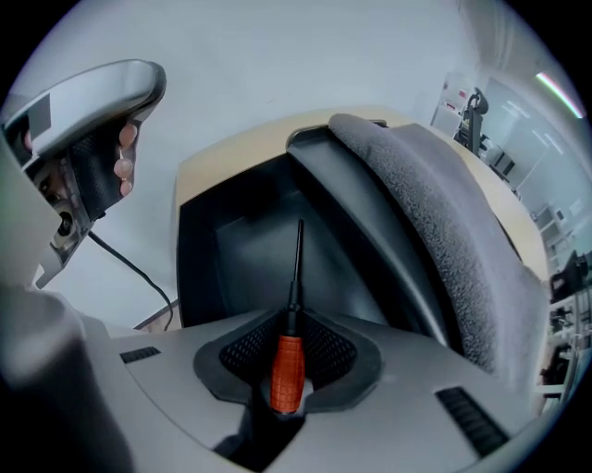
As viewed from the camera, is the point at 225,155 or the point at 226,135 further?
the point at 226,135

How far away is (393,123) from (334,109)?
22.8 cm

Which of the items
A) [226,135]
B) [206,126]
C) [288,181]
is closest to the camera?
[288,181]

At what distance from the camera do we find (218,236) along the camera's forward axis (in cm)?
16.3

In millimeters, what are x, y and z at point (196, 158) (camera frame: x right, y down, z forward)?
(-274, -218, 307)

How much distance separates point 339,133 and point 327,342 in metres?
0.171

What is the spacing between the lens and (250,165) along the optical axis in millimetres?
251

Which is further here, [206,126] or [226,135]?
[226,135]

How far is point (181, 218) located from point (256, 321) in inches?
5.00

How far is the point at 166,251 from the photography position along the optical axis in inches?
14.80

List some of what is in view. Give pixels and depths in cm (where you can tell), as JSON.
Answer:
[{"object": "open black drawer", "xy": [235, 248]}, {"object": "screwdriver", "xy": [289, 367], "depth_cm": 8.2}, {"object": "felt lid", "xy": [445, 231]}]

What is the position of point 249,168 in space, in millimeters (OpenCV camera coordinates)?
(-49, -73, 135)

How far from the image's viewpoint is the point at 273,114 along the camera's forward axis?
1.308ft

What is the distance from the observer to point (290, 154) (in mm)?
127

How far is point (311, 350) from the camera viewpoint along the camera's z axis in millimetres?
86

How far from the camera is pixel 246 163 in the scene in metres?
0.258

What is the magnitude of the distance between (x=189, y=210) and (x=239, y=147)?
25.7 cm

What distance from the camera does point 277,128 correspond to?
33.7cm
